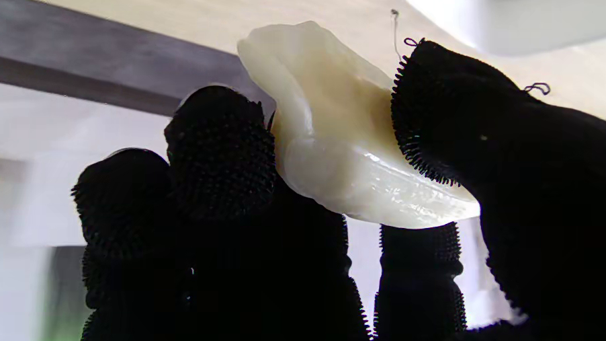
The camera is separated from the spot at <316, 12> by 0.335 meters.
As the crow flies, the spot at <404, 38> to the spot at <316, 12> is 0.107 meters.
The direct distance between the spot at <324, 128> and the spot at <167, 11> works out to 0.324 meters.
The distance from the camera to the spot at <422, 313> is 0.115 meters.
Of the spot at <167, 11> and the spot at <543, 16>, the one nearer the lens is the spot at <543, 16>.
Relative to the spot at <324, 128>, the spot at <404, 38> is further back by 0.292 meters.
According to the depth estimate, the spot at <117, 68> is 0.366 meters from the camera.
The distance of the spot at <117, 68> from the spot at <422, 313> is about 0.361 meters.
